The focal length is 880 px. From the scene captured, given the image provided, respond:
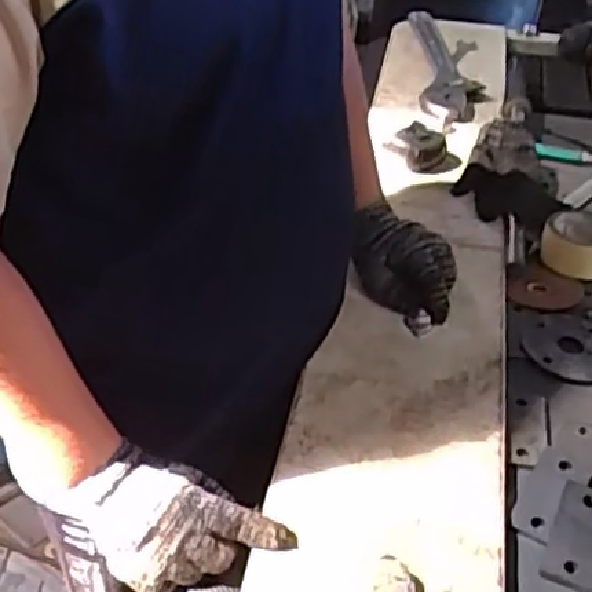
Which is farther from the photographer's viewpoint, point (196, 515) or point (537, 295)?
point (537, 295)

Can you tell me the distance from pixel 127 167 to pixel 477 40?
46.78 inches

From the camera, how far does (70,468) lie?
0.743 meters

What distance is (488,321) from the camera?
3.275 ft

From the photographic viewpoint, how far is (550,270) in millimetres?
1089

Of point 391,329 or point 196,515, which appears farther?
point 391,329

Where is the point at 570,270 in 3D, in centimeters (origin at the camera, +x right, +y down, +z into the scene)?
(34.2, -3.1, 108.8)

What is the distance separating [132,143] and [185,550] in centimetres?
33.5

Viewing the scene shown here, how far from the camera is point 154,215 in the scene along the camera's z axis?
2.264ft

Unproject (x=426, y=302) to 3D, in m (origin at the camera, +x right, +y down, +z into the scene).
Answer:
(0.144, 0.007, 0.969)

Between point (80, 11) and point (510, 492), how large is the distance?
1.793 feet

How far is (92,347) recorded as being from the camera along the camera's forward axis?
77.1 cm

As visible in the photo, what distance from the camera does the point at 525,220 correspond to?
113.8cm

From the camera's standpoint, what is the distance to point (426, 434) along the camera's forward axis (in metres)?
0.846

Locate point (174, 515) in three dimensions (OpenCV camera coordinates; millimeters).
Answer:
(-101, 182, 727)

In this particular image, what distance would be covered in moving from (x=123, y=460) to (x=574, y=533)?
1.311 feet

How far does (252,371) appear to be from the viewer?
0.869 meters

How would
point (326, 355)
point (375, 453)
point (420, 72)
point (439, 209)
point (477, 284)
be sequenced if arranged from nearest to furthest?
point (375, 453)
point (326, 355)
point (477, 284)
point (439, 209)
point (420, 72)

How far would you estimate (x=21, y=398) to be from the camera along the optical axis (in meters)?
0.703

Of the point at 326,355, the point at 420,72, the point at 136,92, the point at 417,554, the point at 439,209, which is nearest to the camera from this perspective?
the point at 136,92

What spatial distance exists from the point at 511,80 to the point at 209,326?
34.71 inches

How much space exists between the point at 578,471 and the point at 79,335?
475 millimetres
